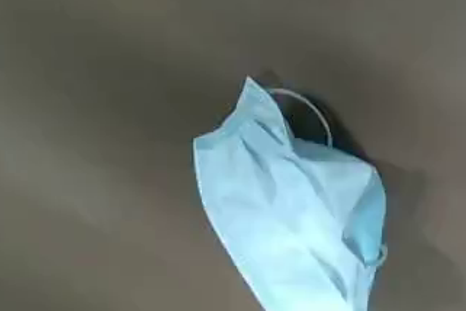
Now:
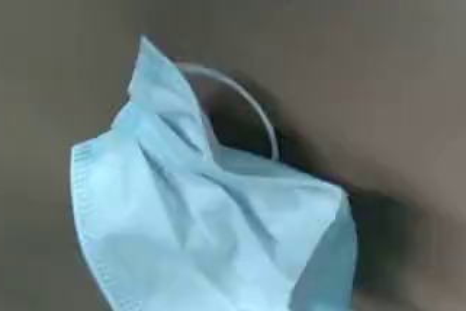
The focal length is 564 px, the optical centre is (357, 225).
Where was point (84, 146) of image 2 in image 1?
[203, 138]
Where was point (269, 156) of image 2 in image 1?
[326, 143]
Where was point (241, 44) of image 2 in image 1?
[307, 72]
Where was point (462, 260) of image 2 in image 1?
[457, 210]
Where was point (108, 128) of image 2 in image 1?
[219, 126]
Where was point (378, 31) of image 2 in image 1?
[394, 63]
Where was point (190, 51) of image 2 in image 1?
[274, 77]
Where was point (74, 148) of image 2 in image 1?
[196, 140]
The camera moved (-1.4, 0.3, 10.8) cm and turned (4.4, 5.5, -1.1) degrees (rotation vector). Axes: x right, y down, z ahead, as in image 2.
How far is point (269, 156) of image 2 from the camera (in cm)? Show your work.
Match in image 1: (326, 143)
Lens distortion: small
With the camera's turn undone = (326, 143) rotated by (-4.4, -5.5, 1.1) degrees = (273, 185)
Parallax in y = 185 - 156 = 29 px
Pixels from centre = 185 - 225 = -40 px
Depth = (focal length * move down - pixels from centre * move ahead) / parallax = (564 * 0.3 - (-40) * 10.8) / 29 = (169.2 - (-432)) / 29 = 601.2 / 29 = 20.7 cm
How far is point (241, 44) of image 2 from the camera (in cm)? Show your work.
Match in image 1: (307, 72)
Lens distortion: small
With the camera's turn undone = (307, 72) rotated by (-4.4, -5.5, 1.1) degrees = (256, 115)
Parallax in y = 115 - 44 = 71 px
Pixels from centre = 115 - 225 = -110 px
Depth = (focal length * move down - pixels from centre * move ahead) / parallax = (564 * 0.3 - (-110) * 10.8) / 71 = (169.2 - (-1188)) / 71 = 1357.2 / 71 = 19.1 cm
